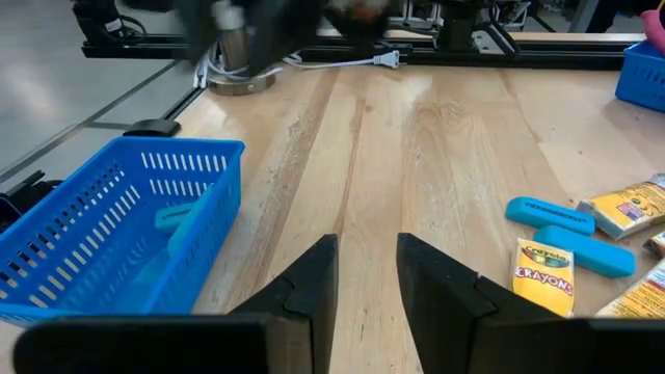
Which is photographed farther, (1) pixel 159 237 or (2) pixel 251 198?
(2) pixel 251 198

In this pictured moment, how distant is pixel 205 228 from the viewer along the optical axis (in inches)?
8.60

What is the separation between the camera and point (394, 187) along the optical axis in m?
0.317

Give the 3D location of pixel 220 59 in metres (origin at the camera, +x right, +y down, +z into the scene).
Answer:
(-0.171, -0.194, 0.505)

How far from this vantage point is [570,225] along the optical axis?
25.6 cm

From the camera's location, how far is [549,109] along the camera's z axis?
0.426 m

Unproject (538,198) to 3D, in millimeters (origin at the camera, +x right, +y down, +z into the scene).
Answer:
(182, 10, 298)

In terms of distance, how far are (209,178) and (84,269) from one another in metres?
0.110

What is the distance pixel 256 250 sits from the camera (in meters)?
0.262

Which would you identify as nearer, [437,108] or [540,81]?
[437,108]

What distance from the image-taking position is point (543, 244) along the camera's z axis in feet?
0.817

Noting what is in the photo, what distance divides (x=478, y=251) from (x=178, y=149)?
255 mm

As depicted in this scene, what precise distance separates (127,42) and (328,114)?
0.462 metres

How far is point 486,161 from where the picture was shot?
344mm

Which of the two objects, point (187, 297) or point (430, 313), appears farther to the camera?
point (187, 297)

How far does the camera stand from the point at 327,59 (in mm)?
562

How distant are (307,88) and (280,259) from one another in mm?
312

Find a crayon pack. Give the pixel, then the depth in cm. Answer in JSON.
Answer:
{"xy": [542, 274], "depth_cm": 21.8}
